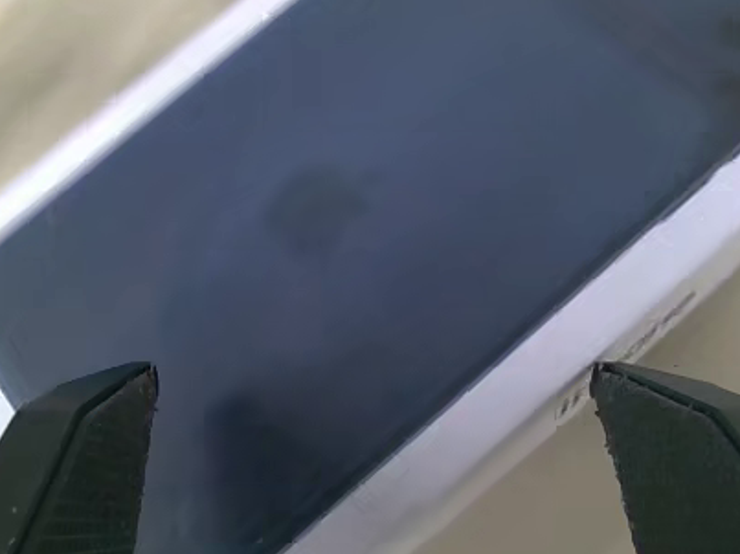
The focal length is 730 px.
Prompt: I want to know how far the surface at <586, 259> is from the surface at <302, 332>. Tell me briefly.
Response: They're about 4.4 cm apart.

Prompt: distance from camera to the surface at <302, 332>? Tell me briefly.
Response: The camera is 11.1 cm from the surface at <302, 332>.

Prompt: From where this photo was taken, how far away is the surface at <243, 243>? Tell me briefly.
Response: That's 11.8 cm.

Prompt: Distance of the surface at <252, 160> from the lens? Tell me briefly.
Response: Maybe 12.7 cm.

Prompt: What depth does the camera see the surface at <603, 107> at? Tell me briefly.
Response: Somewhere near 12.2 cm.

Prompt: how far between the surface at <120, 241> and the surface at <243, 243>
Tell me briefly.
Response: Around 2.4 cm.

